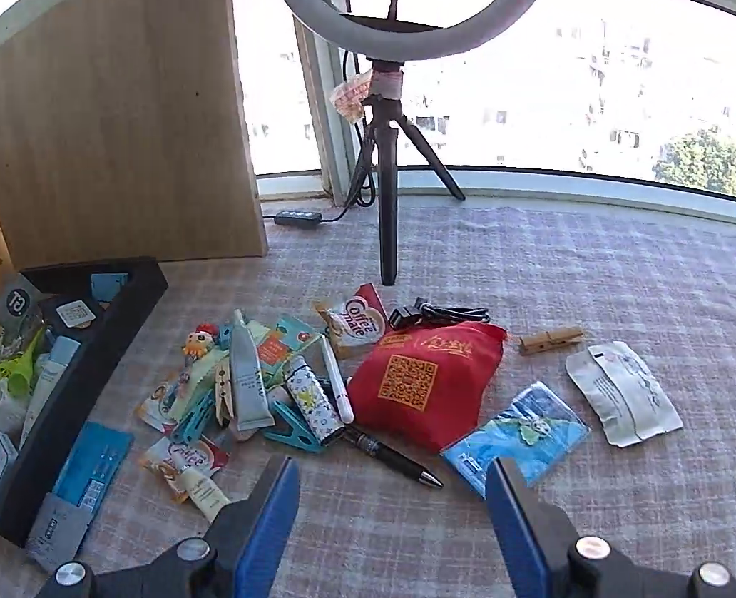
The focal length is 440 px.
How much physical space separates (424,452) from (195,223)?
394 millimetres

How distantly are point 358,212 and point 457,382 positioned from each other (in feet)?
1.070

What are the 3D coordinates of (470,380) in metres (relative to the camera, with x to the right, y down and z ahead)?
(0.073, 0.058, 0.305)

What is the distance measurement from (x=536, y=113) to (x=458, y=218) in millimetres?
182

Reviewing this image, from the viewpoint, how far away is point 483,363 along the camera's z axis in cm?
31.3

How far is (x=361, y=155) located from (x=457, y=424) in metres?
0.331

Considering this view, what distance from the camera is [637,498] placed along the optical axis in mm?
245

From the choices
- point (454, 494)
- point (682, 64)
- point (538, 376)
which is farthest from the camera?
point (682, 64)

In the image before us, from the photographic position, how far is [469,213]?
1.755 ft

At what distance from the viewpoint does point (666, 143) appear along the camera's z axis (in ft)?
1.568

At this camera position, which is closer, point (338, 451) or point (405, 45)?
point (338, 451)

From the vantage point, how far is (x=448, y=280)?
0.446 metres

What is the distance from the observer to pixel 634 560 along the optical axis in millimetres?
213

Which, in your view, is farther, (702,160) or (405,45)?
(702,160)

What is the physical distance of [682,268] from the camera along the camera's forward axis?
16.44 inches

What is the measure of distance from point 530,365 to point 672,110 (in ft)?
1.402

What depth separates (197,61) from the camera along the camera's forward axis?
41.1 cm

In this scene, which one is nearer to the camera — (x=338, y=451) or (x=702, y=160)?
(x=338, y=451)

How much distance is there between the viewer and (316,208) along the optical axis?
1.937 ft

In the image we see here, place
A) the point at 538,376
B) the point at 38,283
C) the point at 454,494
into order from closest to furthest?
the point at 454,494, the point at 538,376, the point at 38,283

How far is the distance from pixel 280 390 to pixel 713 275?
0.496 m

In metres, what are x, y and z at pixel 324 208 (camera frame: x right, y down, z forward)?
(-0.060, -0.123, 0.588)

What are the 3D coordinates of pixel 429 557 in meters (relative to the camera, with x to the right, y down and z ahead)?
(0.039, 0.165, 0.245)
